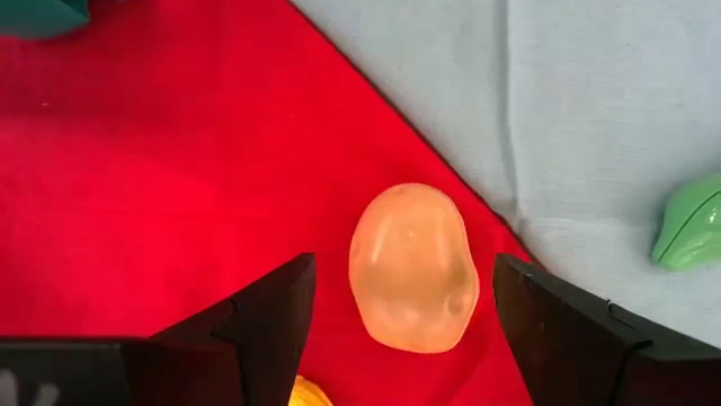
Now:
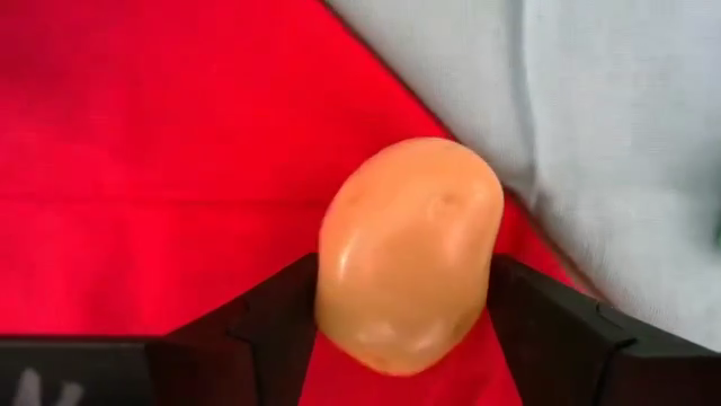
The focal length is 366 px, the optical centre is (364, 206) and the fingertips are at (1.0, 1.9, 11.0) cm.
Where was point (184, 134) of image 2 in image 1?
[259, 170]
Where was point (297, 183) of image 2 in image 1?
[338, 206]
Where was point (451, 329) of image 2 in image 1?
[456, 314]
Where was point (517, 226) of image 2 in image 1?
[507, 240]
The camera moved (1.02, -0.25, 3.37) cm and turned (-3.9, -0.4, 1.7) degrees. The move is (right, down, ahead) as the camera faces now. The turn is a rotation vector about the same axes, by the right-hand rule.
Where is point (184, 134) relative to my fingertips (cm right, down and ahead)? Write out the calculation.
Same point in image 1: (259, 170)
Lens distortion: small
With the camera's turn undone = (259, 170) rotated by (3.9, 0.4, -1.7) degrees = (259, 148)
Parallax in x = 259 - 184 = 75 px
Pixels from centre = 259 - 364 = -105 px
Depth = (focal length * move right - pixels from centre * move ahead) / parallax = (366 * 1.02 - (-105) * 3.37) / 75 = (373.32 - (-353.85)) / 75 = 727.17 / 75 = 9.7 cm
Right of the camera = (x - centre x) * depth / focal length = (184 - 364) * 9.7 / 366 = -4.8 cm
Down from the camera = (y - centre y) * depth / focal length = (134 - 206) * 9.7 / 366 = -1.9 cm
Offset = (right, down, depth) - fingertips = (-4.8, -1.9, 9.7) - (1.0, 1.9, 11.0) = (-5.8, -3.8, -1.3) cm
Would closing now pinch that exact spot? no
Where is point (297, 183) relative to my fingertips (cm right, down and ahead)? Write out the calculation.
Same point in image 1: (338, 206)
Lens distortion: small
With the camera's turn undone = (338, 206) rotated by (3.9, 0.4, -1.7) degrees = (340, 182)
Parallax in x = 340 - 297 = 43 px
Pixels from centre = 340 - 364 = -24 px
Depth = (focal length * move right - pixels from centre * move ahead) / parallax = (366 * 1.02 - (-24) * 3.37) / 43 = (373.32 - (-80.88)) / 43 = 454.2 / 43 = 10.6 cm
Right of the camera = (x - centre x) * depth / focal length = (297 - 364) * 10.6 / 366 = -1.9 cm
Down from the camera = (y - centre y) * depth / focal length = (183 - 206) * 10.6 / 366 = -0.7 cm
Offset = (right, down, depth) - fingertips = (-1.9, -0.7, 10.6) - (1.0, 1.9, 11.0) = (-2.9, -2.6, -0.4) cm
Would closing now pinch that exact spot? no
